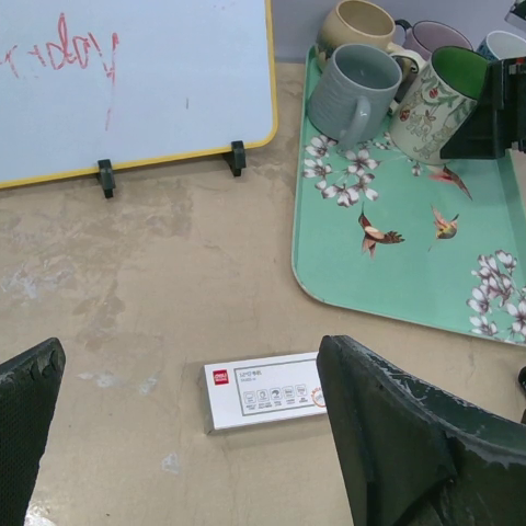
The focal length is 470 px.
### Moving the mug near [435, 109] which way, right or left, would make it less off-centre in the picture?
left

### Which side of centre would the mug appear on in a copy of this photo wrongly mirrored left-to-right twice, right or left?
right

